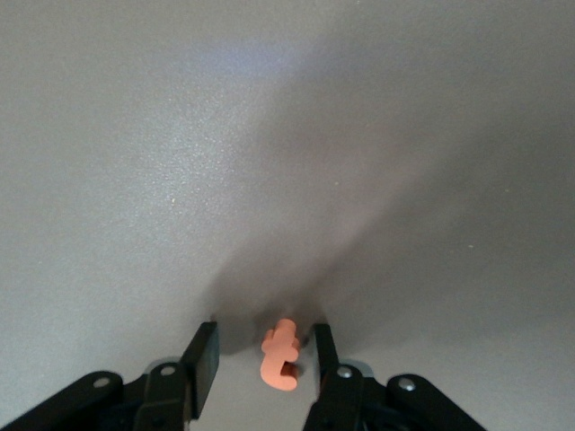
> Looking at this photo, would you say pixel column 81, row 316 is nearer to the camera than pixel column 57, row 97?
No
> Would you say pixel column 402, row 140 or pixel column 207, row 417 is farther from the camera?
Pixel column 207, row 417
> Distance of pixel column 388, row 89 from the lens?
0.133 metres
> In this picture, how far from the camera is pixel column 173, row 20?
0.134 metres
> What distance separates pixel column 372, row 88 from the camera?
0.133 metres
